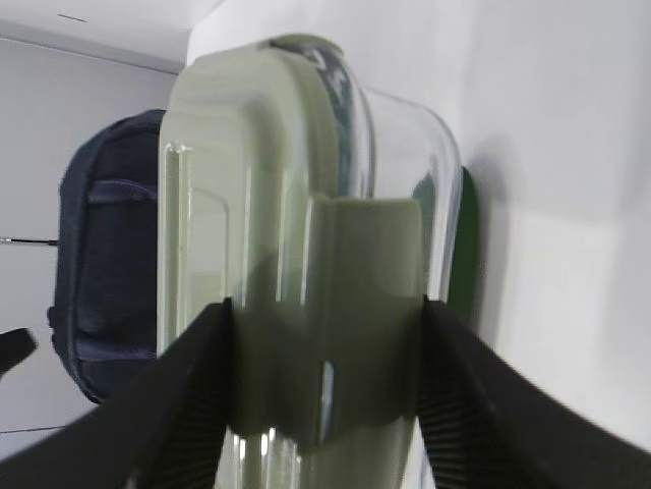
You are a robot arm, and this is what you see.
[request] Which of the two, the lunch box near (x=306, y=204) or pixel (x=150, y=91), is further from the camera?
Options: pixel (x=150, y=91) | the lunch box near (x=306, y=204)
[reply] pixel (x=150, y=91)
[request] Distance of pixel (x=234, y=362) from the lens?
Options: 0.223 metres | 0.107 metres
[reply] 0.107 metres
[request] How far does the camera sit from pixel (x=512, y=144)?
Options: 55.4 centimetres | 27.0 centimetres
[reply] 27.0 centimetres
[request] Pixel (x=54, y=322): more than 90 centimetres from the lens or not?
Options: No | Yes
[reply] No
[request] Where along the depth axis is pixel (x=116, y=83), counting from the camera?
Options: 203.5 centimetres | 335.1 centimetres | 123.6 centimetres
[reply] 123.6 centimetres
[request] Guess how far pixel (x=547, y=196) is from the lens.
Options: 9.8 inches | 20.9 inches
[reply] 9.8 inches
